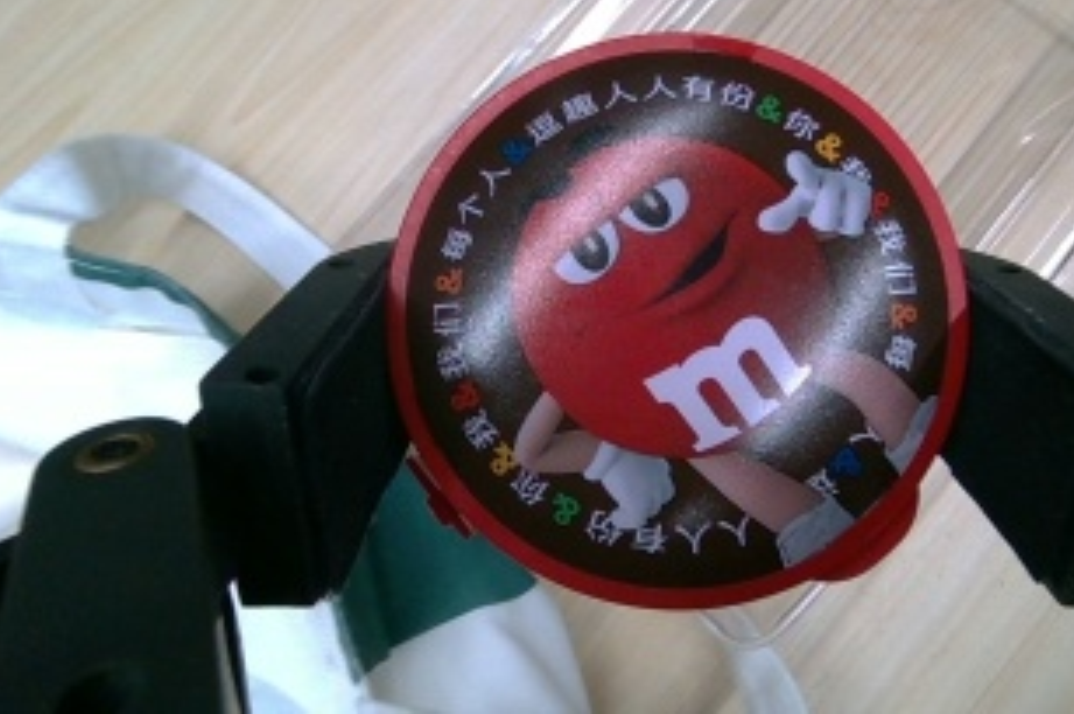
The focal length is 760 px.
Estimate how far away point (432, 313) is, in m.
0.089
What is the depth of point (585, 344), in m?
0.087
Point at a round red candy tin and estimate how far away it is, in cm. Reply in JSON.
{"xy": [680, 281], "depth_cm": 8.7}
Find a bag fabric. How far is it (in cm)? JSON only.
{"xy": [47, 341], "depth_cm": 24.1}
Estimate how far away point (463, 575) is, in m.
0.223
